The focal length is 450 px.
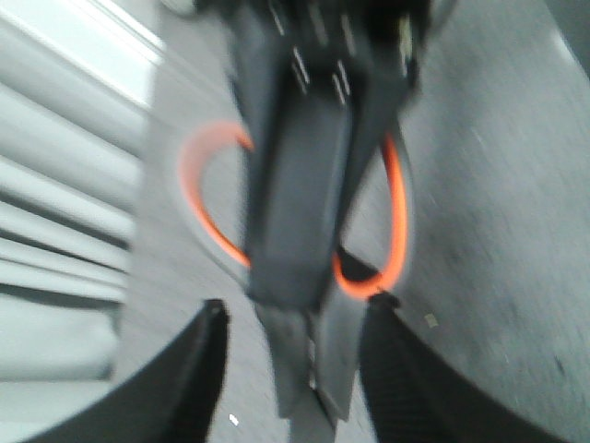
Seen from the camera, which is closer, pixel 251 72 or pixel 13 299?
pixel 251 72

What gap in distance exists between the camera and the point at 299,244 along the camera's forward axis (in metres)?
0.127

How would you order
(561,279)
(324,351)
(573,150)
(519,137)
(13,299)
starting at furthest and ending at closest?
(13,299) > (519,137) > (573,150) > (561,279) > (324,351)

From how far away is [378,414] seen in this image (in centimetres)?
9.7

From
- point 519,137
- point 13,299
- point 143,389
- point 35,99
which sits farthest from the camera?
point 35,99

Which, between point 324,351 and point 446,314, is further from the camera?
point 446,314

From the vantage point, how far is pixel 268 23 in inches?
4.64

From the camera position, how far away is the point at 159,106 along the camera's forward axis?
833 millimetres

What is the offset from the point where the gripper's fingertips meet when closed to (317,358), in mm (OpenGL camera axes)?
(7, -14, -22)

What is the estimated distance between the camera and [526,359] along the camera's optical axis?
0.317 metres

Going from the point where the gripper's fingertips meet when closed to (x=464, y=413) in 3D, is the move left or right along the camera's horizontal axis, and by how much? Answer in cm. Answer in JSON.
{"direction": "right", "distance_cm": 2.6}

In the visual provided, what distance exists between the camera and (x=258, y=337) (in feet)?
1.551

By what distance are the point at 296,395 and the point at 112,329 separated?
59.2 centimetres

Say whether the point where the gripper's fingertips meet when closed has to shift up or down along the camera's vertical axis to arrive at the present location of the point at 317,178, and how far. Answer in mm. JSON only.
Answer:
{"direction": "up", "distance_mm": 40}

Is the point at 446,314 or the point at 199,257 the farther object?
the point at 199,257

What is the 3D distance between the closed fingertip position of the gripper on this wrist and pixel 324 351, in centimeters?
2.8

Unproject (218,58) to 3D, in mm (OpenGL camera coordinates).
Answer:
(-128, 242, -763)

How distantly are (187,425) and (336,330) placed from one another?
7.3 cm

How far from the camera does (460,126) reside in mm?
427

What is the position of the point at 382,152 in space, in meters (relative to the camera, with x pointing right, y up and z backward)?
(0.025, 0.015, -0.134)

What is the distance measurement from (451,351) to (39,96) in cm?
68.2

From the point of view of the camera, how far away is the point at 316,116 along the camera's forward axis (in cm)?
12.4

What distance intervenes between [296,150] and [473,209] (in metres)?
0.303

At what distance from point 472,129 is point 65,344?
55.4cm

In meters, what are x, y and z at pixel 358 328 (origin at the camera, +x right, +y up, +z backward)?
(0.020, -0.040, -0.147)

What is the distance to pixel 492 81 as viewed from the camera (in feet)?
1.397

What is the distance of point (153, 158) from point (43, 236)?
0.706ft
